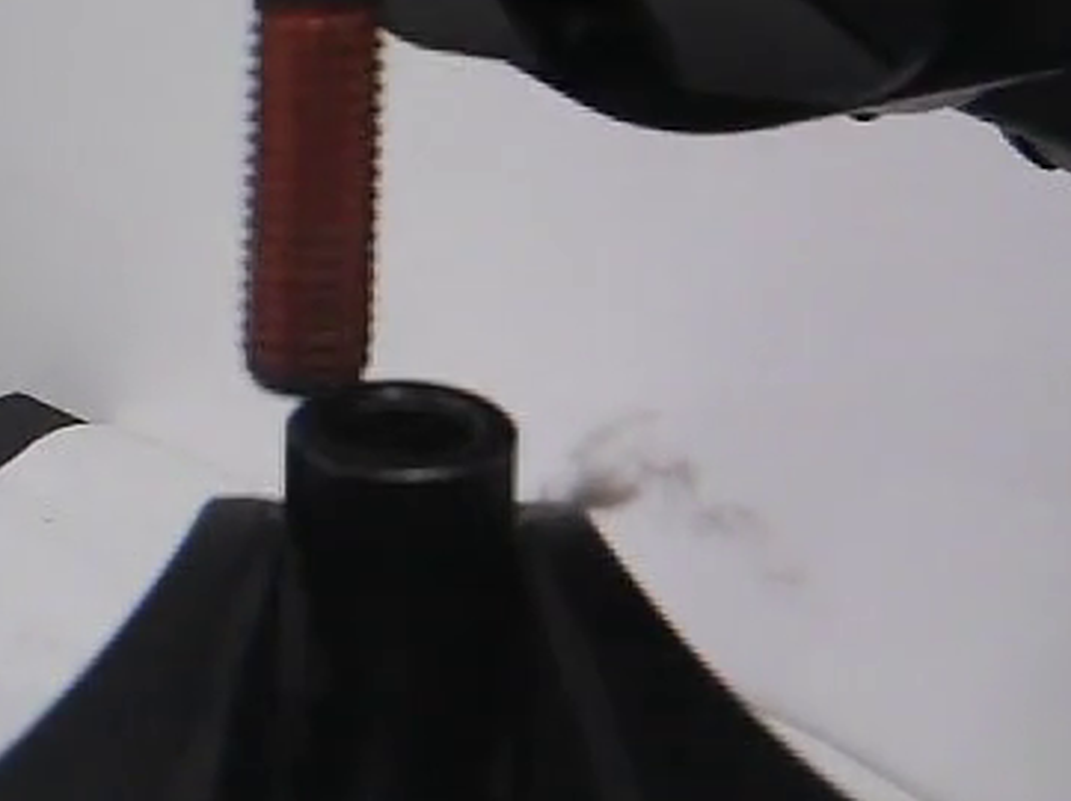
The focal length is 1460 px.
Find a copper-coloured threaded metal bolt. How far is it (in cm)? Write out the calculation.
Location: (315, 57)
Opposite edges: (305, 396), (320, 14)
Span in pixels = √((320 − 305)² + (396 − 14)²) = 382 px
Real span ≈ 2.8 cm
Distance from the camera = focal length × real span ÷ span in pixels = 1460 × 2.8 ÷ 382 = 10.7 cm
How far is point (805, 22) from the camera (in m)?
0.133
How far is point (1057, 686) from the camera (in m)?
0.676
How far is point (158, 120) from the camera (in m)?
0.810
